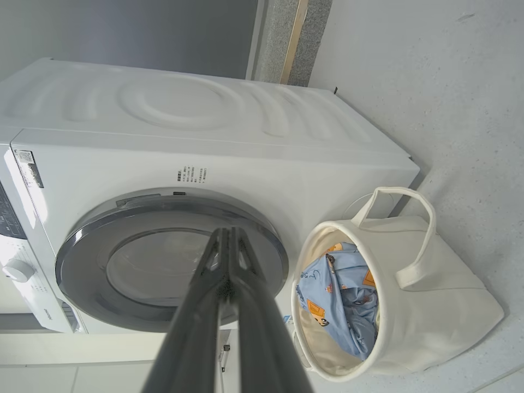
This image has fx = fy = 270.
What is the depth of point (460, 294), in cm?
37.2
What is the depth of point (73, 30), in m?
1.052
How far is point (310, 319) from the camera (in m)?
0.585
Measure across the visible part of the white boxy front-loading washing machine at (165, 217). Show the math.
Actual size ~ 66.4 cm
Edges: (154, 331), (181, 73)
Size in the image = sqrt((181 - 154)**2 + (331 - 73)**2) = 259 px
